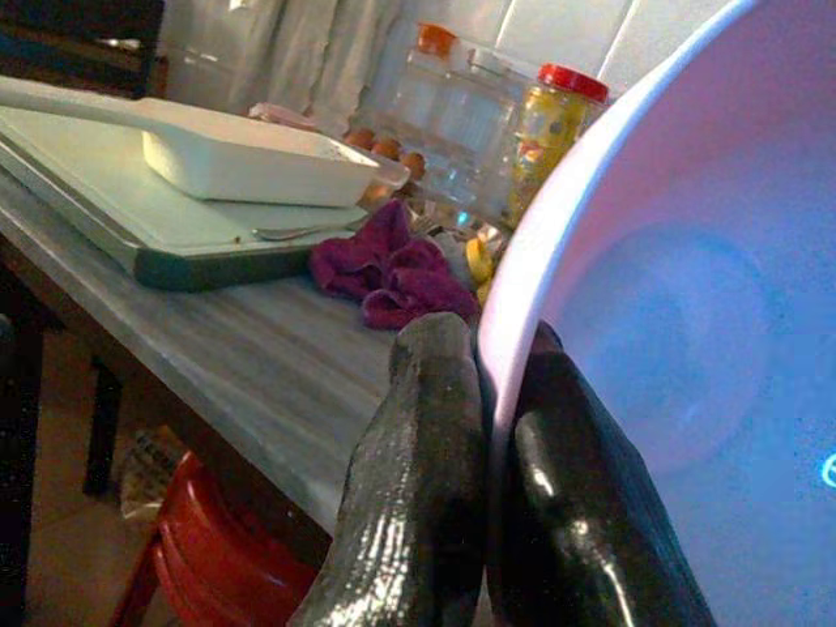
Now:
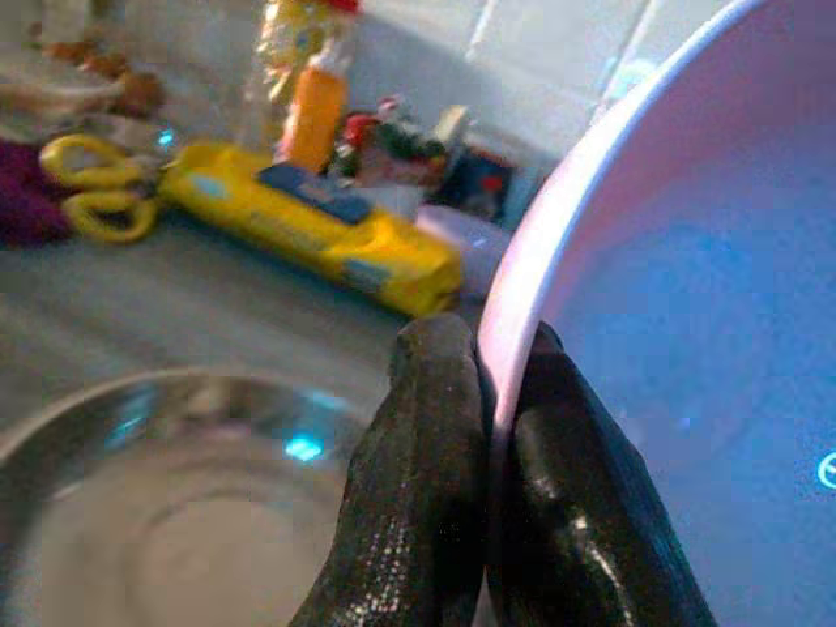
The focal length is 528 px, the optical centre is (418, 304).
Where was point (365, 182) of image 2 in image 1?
hidden
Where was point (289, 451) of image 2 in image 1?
hidden
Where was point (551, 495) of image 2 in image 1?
on the gripper
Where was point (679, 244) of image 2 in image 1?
moved
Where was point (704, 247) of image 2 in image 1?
moved
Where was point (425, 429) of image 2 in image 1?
on the gripper
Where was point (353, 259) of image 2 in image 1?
hidden
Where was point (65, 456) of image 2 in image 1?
hidden
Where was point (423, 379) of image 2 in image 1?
on the gripper
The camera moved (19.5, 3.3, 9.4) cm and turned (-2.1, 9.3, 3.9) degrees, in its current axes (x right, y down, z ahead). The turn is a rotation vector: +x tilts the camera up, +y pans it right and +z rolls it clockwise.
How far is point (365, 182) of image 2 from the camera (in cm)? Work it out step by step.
Same point in image 1: hidden, so can't triangulate
Depth ≈ 58.1 cm
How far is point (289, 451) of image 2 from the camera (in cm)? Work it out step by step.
Same point in image 1: hidden, so can't triangulate
Depth ≈ 21.2 cm
